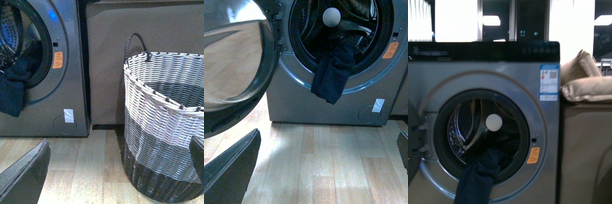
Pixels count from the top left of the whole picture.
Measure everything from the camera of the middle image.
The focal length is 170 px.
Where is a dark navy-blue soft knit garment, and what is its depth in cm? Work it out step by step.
Position in the image: (332, 78)
Edges: (317, 64), (348, 77)
Size in pixels = √((348 − 317)² + (77 − 64)²) = 34 px
True size ≈ 14.4 cm
Distance = focal length × true size / size in pixels = 170 × 14.4 / 34 = 72.0 cm
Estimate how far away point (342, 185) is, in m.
0.662
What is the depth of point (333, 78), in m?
0.727
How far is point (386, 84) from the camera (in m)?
0.784
